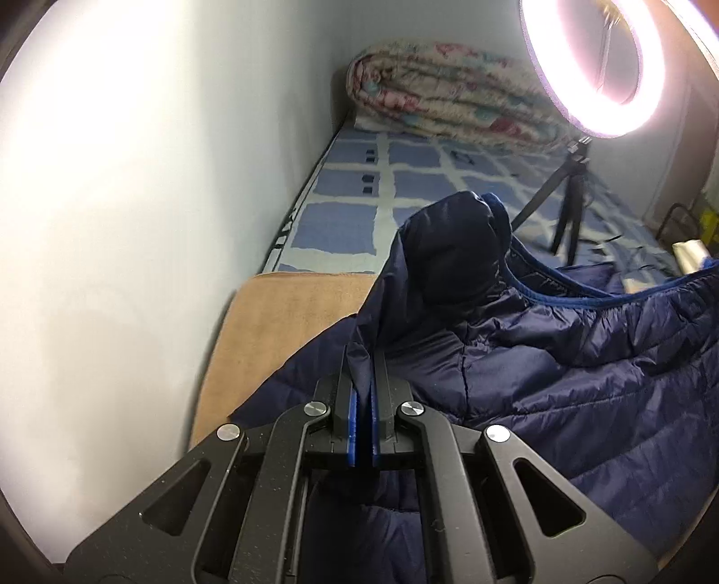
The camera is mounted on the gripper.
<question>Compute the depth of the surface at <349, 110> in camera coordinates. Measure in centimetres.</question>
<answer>Depth: 77.8 centimetres.</answer>
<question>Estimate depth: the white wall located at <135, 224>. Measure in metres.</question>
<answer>0.130 metres.</answer>
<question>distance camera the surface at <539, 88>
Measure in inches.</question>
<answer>The camera is 21.2 inches from the surface at <539, 88>.</answer>
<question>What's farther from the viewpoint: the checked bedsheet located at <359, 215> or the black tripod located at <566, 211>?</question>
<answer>The checked bedsheet.</answer>
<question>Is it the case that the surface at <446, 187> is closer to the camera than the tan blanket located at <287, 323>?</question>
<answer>Nope</answer>
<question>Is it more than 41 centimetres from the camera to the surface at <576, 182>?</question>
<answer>Nope</answer>
